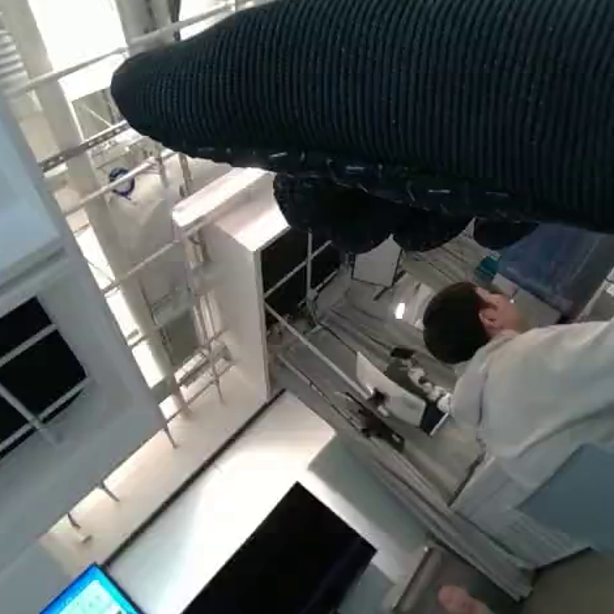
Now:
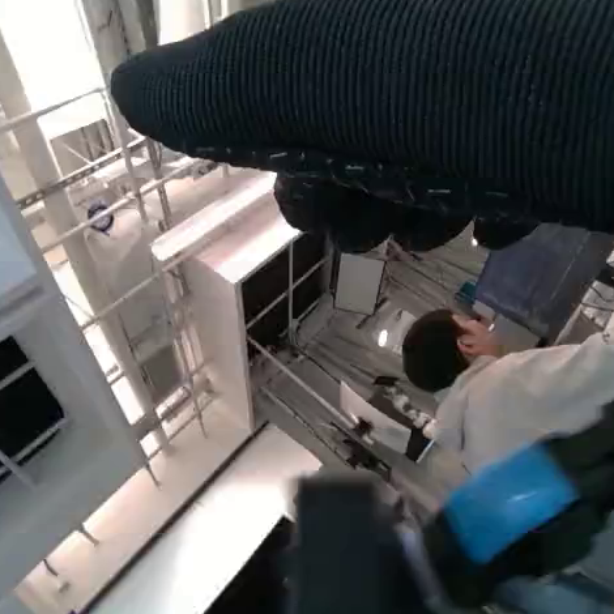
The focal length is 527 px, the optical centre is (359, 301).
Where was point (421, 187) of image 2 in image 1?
on the gripper
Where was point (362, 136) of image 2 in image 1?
on the gripper
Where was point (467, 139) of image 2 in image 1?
on the gripper
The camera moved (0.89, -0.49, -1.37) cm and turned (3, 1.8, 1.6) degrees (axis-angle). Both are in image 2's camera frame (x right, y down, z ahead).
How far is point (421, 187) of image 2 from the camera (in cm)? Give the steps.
Match in image 1: it moves with the camera, so can't triangulate
Depth ≈ 7.1 cm
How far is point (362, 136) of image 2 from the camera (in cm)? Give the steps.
Match in image 1: it moves with the camera, so can't triangulate
Depth ≈ 6.9 cm
